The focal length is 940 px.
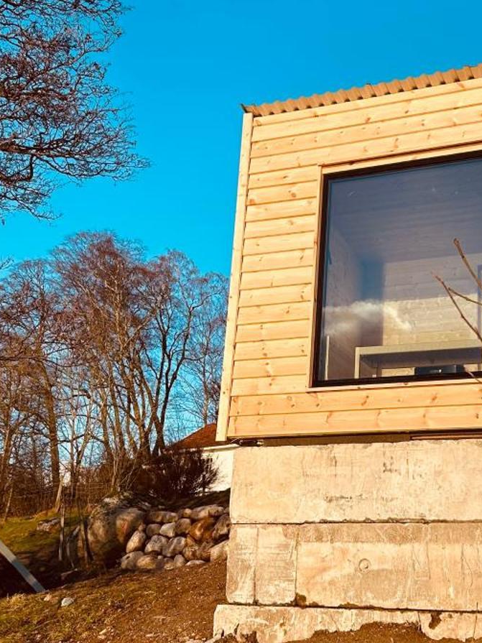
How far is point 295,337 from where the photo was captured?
7.90 m

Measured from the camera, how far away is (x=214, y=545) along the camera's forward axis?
35.3ft

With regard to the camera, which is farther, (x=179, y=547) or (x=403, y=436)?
(x=179, y=547)

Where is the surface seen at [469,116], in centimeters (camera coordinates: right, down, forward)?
(191, -171, 769)

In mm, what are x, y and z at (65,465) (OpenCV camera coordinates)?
(-4081, 3373, 22236)

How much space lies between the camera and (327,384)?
7678 mm

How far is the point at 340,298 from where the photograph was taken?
7904 mm

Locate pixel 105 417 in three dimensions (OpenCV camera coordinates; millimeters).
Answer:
(-3131, 2227, 21973)

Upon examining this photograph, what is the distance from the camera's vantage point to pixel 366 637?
6833 millimetres

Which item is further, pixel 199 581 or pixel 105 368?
pixel 105 368

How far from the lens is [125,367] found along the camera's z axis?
2275cm

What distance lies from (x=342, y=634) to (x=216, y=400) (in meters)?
21.6

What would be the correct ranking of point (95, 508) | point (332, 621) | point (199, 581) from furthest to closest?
point (95, 508)
point (199, 581)
point (332, 621)

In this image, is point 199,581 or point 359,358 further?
point 199,581

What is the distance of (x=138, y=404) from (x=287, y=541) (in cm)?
1548

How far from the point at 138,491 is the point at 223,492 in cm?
145

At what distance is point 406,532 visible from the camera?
23.0 feet

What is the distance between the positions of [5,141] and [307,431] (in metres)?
4.52

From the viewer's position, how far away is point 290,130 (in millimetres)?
8596

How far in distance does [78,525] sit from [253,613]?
271 inches

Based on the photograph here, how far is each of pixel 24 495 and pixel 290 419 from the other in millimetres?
16010

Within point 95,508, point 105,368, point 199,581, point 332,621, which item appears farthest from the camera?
point 105,368

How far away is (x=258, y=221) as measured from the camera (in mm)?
8457
